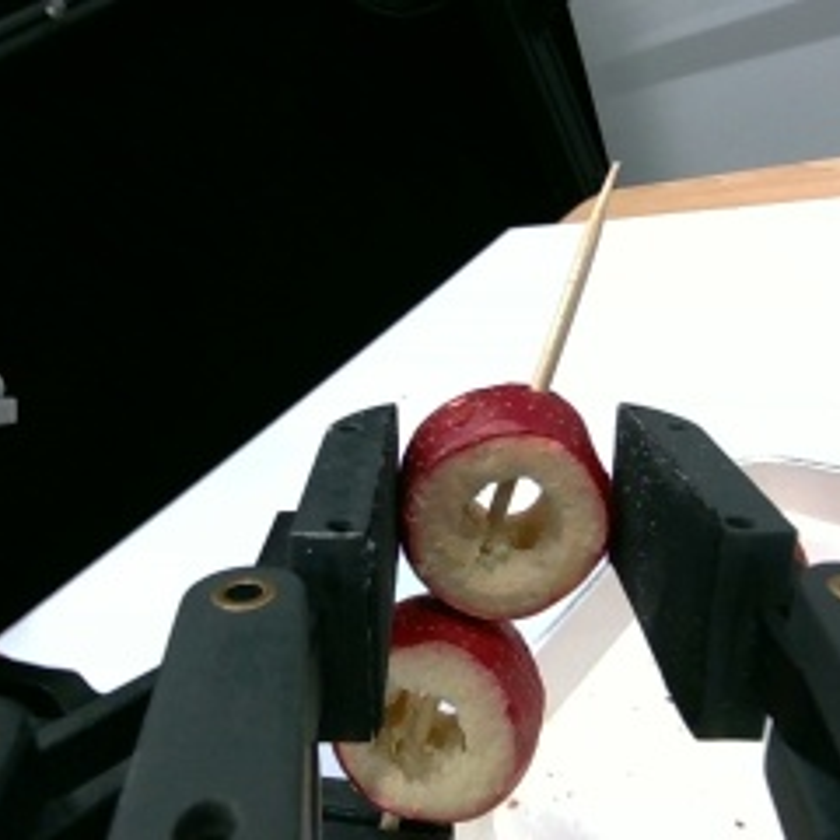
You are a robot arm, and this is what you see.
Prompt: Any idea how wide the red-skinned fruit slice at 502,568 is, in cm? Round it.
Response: 2

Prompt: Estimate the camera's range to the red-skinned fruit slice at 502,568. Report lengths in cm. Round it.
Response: 8

